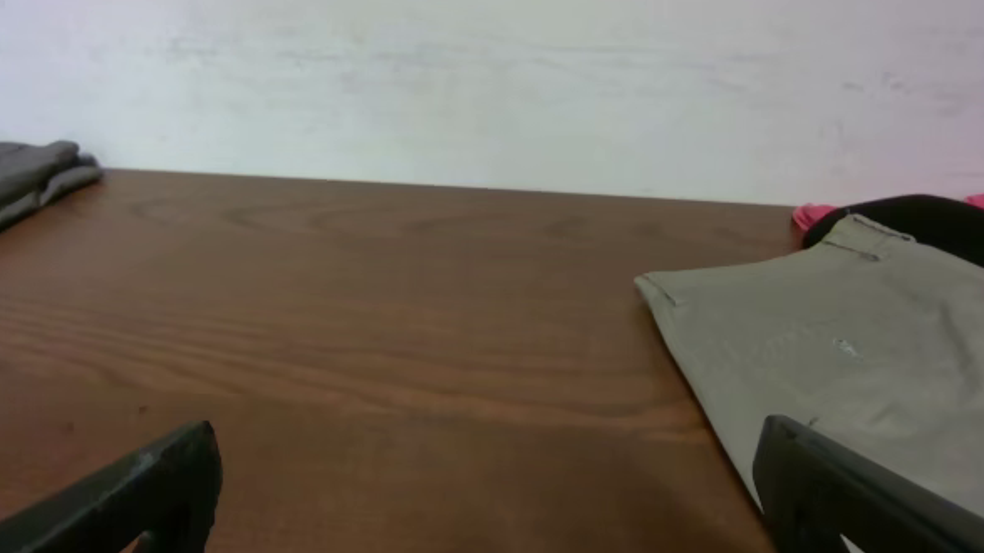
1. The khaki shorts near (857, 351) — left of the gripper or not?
no
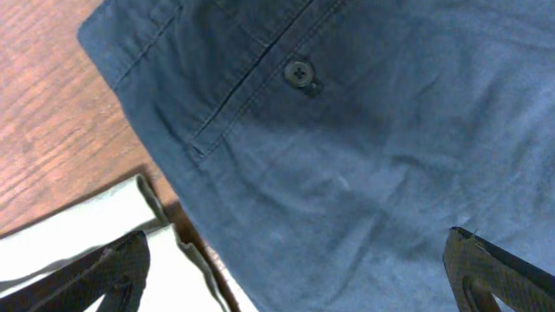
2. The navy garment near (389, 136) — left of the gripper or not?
no
